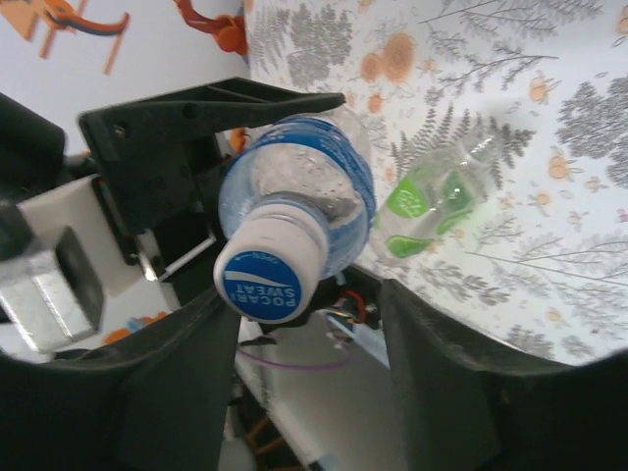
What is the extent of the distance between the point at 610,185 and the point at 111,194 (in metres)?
0.31

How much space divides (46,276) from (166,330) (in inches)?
3.40

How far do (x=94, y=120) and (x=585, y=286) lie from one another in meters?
0.33

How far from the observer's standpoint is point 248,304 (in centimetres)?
10.6

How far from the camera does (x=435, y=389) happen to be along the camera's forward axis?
0.08 meters

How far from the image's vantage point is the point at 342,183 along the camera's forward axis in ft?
0.45

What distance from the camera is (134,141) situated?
17.3cm

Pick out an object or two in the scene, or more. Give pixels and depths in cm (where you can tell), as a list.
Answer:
- green-labelled clear bottle (432,202)
- white round cap (268,271): 10.0 cm

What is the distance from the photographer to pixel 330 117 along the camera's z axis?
0.673 feet

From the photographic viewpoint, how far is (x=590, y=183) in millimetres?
268

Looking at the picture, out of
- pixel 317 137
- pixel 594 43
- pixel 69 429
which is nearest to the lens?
pixel 69 429

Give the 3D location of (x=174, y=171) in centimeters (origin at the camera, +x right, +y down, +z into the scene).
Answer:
(-7.7, -3.4, 20.9)

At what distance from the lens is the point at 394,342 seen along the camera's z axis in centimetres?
12.0

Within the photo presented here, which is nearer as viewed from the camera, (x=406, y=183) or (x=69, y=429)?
(x=69, y=429)

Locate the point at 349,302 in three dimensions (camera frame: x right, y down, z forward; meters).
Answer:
(0.048, 0.097, 0.544)

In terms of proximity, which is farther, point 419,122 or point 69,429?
point 419,122

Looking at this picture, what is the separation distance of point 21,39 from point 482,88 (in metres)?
0.63

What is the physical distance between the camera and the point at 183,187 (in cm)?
21.5
